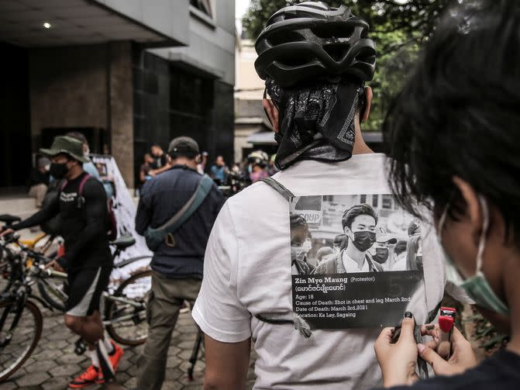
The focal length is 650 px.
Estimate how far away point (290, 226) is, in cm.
169.2
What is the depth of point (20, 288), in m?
3.778
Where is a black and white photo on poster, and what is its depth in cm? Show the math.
Location: (353, 260)
Edges: (313, 195), (392, 322)
Apparent size = sqrt((392 - 313)^2 + (322 - 195)^2) = 150 px
Real size: about 39.2 cm
Distance from the camera = focal length * real size / apparent size = 650 * 39.2 / 150 = 169.9 cm
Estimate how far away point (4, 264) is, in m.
3.848
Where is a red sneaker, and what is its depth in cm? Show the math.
Location: (112, 360)
Edges: (98, 383), (119, 346)
Apparent size = sqrt((119 - 98)^2 + (383 - 346)^2) = 43 px
Real size: about 25.2 cm
Distance from the camera = focal length * real size / apparent size = 650 * 25.2 / 43 = 380.9 cm
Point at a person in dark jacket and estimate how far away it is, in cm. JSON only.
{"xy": [173, 255], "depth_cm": 349.6}
